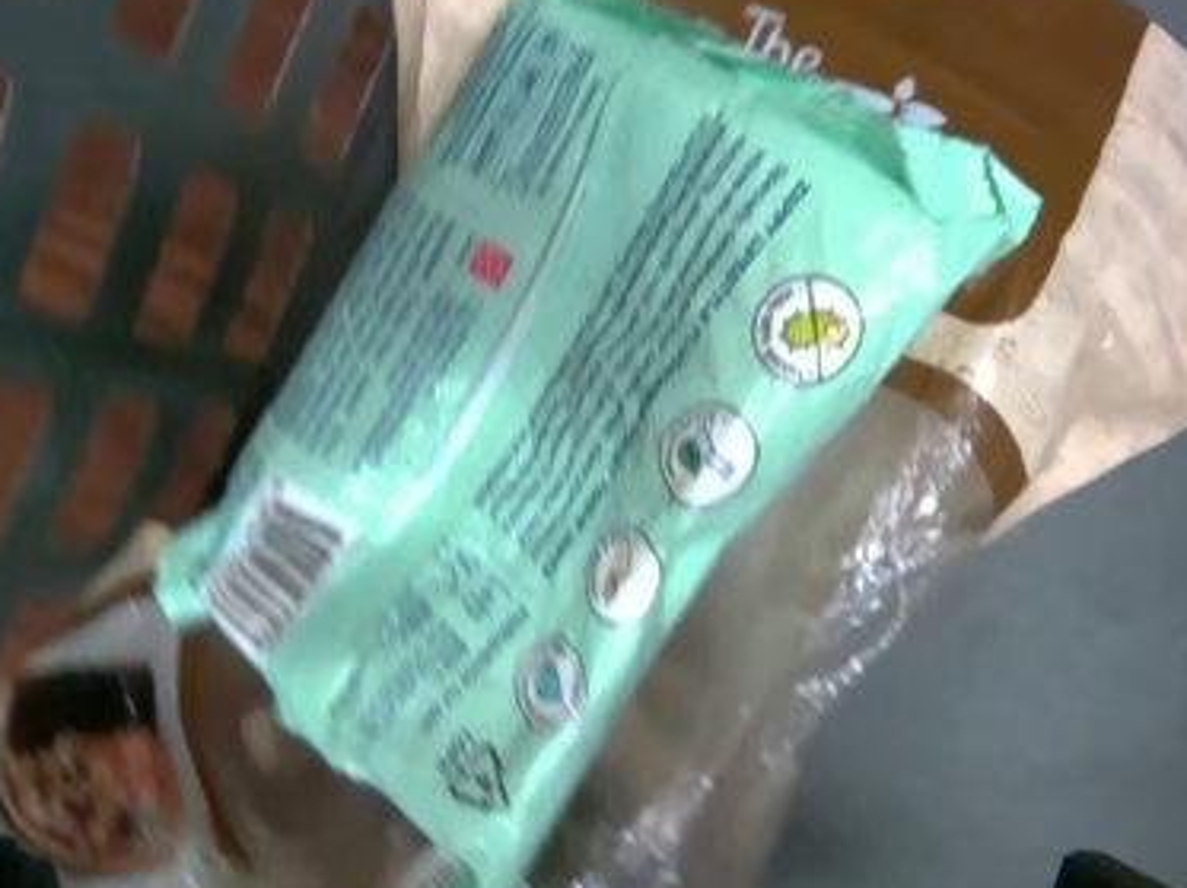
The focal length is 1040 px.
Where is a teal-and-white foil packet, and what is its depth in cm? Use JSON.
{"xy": [673, 246], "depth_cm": 13.5}
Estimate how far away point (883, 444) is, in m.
0.142
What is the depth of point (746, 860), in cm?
16.2
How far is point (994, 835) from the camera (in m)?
0.186
